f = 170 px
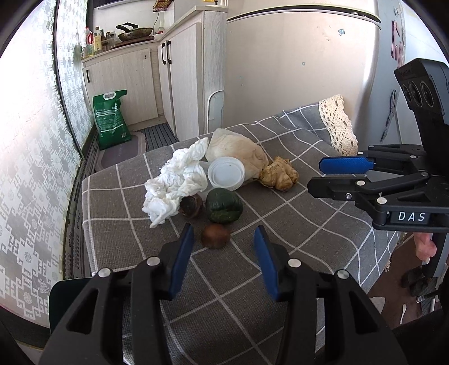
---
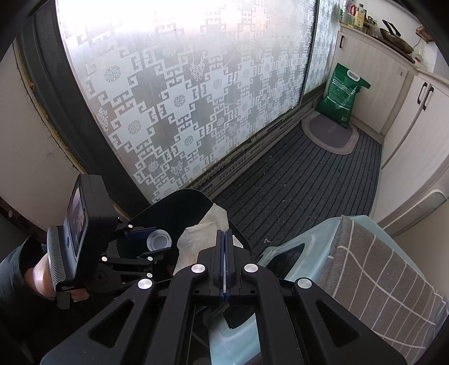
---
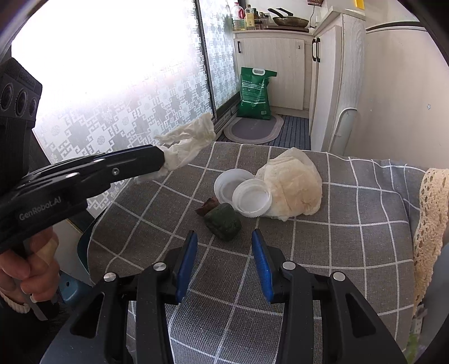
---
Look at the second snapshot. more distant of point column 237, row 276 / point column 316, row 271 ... point column 316, row 271
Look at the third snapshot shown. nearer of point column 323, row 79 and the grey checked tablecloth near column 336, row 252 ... grey checked tablecloth near column 336, row 252
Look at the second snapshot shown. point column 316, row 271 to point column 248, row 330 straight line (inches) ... 3.6
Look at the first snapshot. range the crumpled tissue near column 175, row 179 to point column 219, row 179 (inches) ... 1.4
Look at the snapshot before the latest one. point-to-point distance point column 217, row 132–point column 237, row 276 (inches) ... 17.9
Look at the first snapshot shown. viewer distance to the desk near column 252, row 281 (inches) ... 3.4
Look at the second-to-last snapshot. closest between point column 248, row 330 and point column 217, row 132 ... point column 248, row 330
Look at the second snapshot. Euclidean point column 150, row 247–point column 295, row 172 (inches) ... 26.3
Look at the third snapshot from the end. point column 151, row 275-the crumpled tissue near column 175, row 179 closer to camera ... point column 151, row 275
